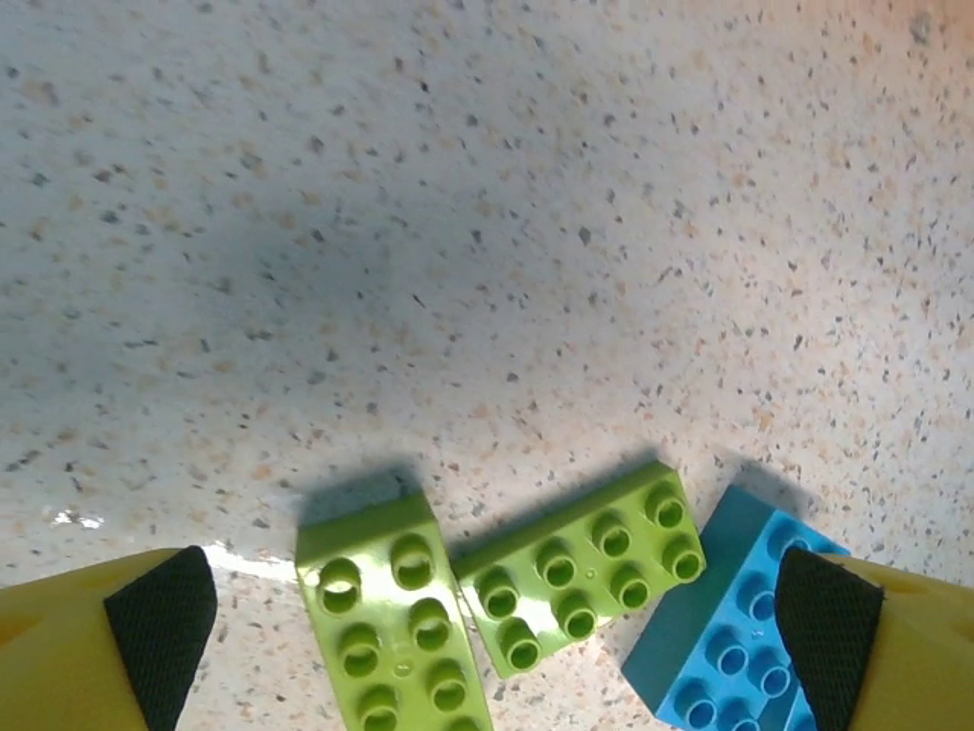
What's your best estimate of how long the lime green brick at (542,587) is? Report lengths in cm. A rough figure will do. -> around 6cm
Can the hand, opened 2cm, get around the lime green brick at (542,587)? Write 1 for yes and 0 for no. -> 0
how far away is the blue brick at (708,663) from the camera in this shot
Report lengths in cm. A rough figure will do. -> It's about 15cm away.
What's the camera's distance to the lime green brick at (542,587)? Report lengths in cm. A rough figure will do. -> The camera is 15cm from the lime green brick at (542,587).
